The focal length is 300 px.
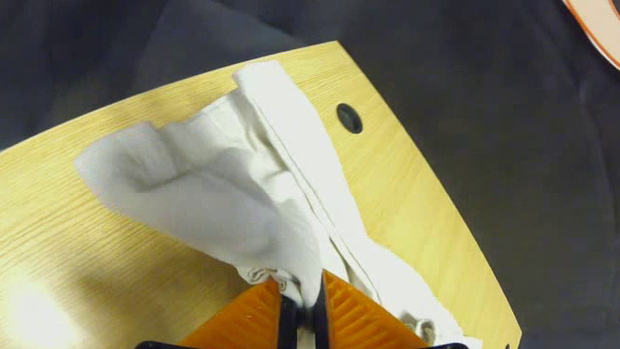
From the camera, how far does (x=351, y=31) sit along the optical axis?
17.65 inches

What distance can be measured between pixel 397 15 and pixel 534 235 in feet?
1.801

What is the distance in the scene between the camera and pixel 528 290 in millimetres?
538

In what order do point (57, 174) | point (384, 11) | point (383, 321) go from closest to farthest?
point (383, 321), point (57, 174), point (384, 11)

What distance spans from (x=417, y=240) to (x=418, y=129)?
0.226m

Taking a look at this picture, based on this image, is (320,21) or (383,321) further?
(320,21)

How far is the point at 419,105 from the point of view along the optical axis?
0.468 m

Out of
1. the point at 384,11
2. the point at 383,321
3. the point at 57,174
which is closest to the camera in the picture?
the point at 383,321

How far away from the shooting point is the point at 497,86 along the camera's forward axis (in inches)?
14.24

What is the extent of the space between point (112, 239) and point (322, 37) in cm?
49.0

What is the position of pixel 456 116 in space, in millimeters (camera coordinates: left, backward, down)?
(-245, -439, -104)

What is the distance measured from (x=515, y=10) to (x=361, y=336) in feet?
1.436

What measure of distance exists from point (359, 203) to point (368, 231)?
4.0cm

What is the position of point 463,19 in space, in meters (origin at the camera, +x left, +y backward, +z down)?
(-0.225, -0.324, -0.246)

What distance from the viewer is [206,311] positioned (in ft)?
0.599

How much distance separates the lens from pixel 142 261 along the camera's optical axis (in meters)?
0.173

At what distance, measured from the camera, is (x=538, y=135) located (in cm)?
36.3

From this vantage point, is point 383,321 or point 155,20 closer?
point 383,321

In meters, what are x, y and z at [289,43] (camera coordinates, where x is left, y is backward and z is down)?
(0.038, -0.490, -0.273)

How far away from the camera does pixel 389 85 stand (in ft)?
1.568

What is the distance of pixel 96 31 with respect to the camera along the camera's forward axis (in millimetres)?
376

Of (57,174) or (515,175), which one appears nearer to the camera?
(57,174)

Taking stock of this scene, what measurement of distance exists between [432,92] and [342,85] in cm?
15.3
